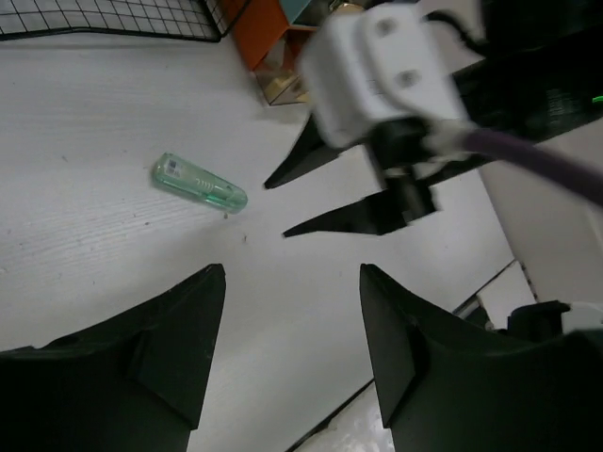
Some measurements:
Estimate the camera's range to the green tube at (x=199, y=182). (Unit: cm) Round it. That's 31 cm.
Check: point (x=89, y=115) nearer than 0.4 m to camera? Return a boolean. true
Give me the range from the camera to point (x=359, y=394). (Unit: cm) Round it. Estimated at 38 cm.
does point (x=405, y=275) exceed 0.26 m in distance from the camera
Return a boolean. true
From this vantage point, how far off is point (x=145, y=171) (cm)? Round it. 30 cm or so.
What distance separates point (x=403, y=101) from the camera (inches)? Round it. I'd say 5 in.
